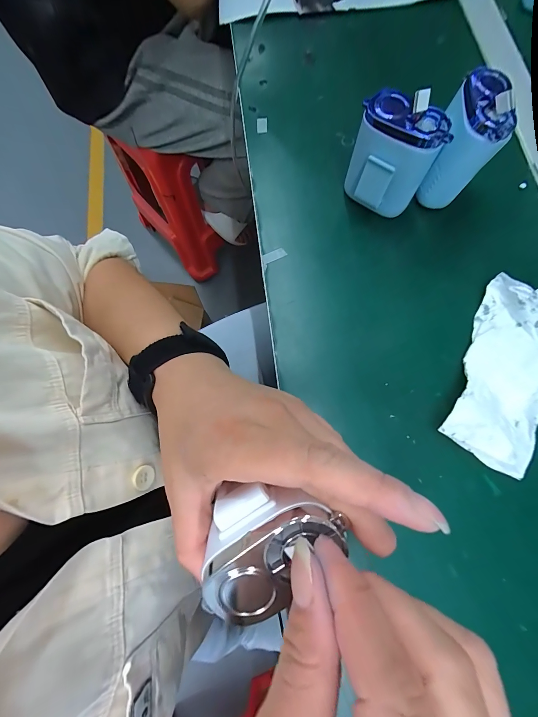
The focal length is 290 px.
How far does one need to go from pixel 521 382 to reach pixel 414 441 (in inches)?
4.09

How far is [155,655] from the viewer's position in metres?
0.162

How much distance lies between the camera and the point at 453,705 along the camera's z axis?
80mm

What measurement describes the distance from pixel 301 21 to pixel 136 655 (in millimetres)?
623

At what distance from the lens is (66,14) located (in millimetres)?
453

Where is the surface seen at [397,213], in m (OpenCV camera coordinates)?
(0.130, -0.147, 0.295)

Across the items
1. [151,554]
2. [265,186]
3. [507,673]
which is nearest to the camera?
[151,554]

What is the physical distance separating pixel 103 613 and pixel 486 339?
32.8 cm

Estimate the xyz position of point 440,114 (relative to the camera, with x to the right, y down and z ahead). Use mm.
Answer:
(130, -185, 221)

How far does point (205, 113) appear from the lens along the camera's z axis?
20.91 inches

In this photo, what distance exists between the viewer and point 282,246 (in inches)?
11.55

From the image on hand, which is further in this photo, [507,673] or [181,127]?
[181,127]

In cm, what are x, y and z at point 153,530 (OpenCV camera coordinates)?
(-7.2, 10.8, 18.3)

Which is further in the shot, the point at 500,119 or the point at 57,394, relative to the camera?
the point at 500,119

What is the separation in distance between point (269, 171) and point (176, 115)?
1.323 ft

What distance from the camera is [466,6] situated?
36.6cm

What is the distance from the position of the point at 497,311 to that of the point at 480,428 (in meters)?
0.110

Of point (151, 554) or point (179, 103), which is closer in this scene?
point (151, 554)

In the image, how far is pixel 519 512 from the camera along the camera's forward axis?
0.231m

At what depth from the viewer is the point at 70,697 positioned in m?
0.124

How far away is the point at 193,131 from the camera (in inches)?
22.28

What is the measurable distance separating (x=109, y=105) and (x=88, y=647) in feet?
2.482

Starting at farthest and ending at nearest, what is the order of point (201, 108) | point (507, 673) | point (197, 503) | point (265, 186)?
1. point (201, 108)
2. point (265, 186)
3. point (507, 673)
4. point (197, 503)
